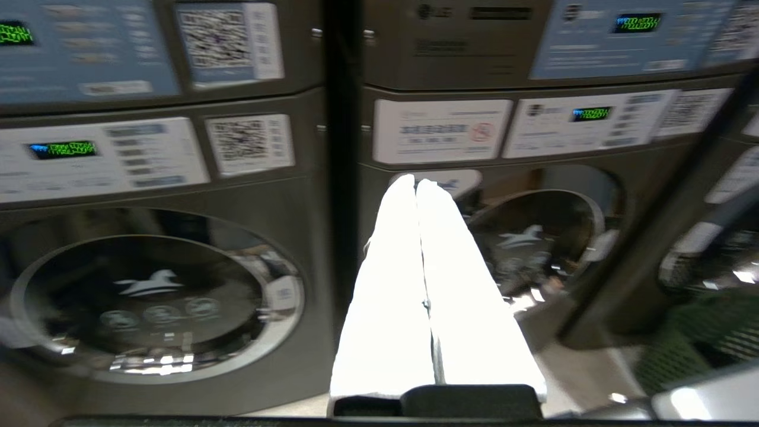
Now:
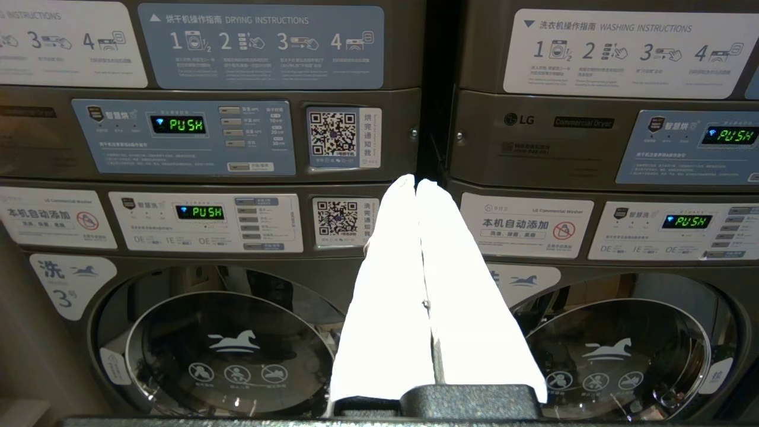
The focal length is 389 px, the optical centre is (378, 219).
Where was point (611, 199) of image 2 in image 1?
[524, 97]
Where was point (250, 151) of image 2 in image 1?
[110, 67]
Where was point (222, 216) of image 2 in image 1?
[93, 151]
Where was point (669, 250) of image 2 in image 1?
[574, 143]
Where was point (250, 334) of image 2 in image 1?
[167, 274]
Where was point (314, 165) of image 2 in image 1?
[200, 80]
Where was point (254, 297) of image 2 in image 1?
[165, 236]
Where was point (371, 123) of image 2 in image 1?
[262, 23]
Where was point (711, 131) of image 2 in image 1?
[619, 19]
